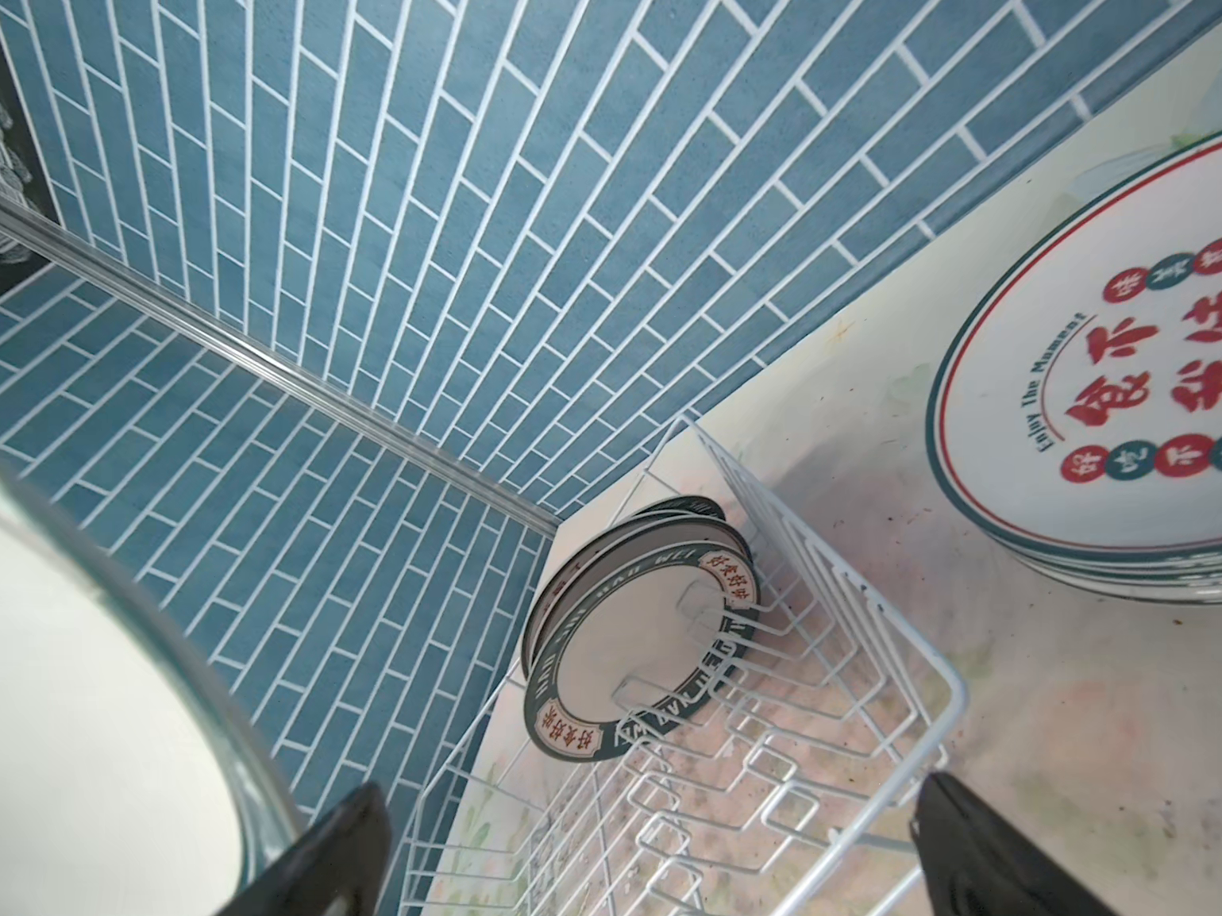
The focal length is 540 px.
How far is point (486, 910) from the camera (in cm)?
57.4
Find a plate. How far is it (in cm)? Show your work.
Pixel: (635, 652)
Endpoints: (556, 757), (719, 543)
Size in pixels = sqrt((719 - 556)**2 + (757 - 543)**2) = 269 px
Actual size ~ 17.9 cm
Depth = focal length * actual size / size in pixels = 540 * 17.9 / 269 = 35.9 cm
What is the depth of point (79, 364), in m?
0.75
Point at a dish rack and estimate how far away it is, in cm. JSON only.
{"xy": [730, 838], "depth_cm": 35.3}
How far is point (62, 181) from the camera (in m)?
0.70
